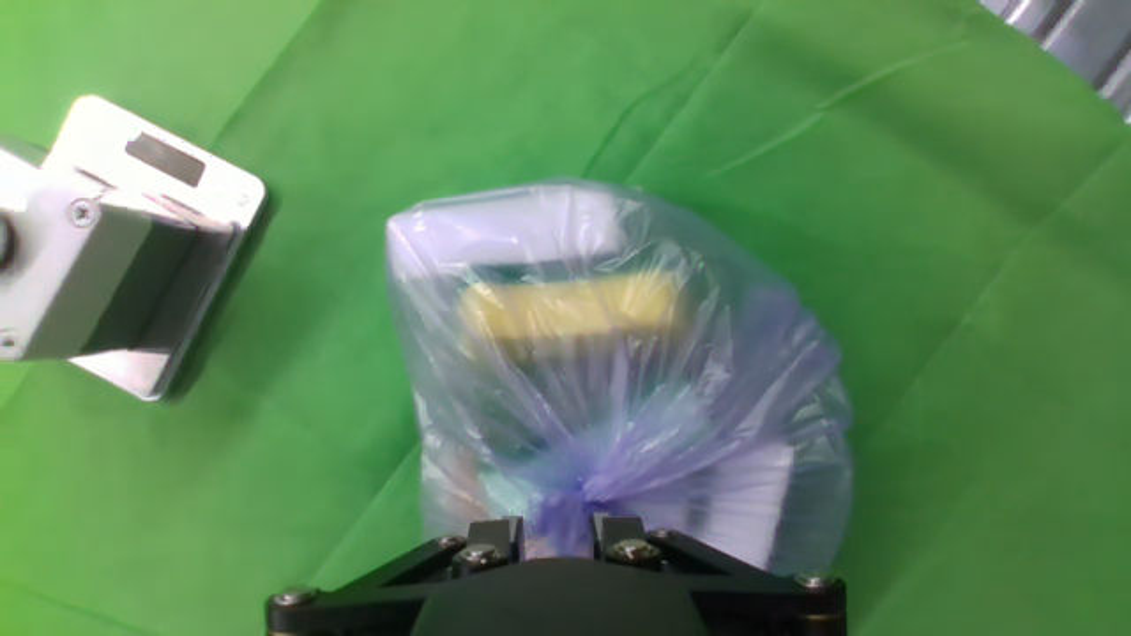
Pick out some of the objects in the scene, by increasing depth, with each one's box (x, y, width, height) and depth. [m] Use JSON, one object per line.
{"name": "yellow box", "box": [458, 270, 222, 90], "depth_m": 0.321}
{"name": "silver metal bracket", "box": [41, 97, 226, 304], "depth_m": 0.406}

